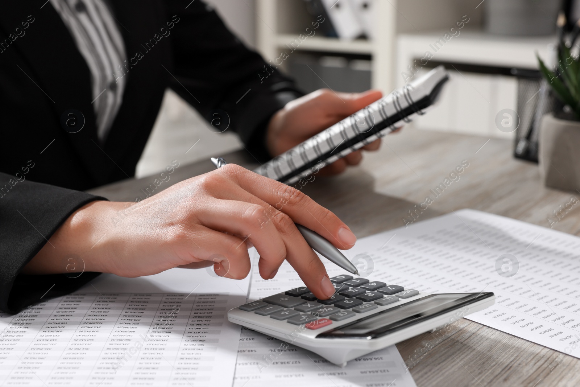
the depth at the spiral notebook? roughly 0.681 metres
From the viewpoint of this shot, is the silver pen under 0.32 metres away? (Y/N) N
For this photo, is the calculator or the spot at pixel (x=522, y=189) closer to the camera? the calculator
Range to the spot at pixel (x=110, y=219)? roughly 0.547 metres
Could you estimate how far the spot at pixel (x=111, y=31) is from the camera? roughly 0.873 metres
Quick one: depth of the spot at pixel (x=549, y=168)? roughly 0.746 metres
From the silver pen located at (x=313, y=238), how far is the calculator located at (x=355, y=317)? roughly 0.069 metres
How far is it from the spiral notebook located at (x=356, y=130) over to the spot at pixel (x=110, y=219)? roughly 0.234 metres
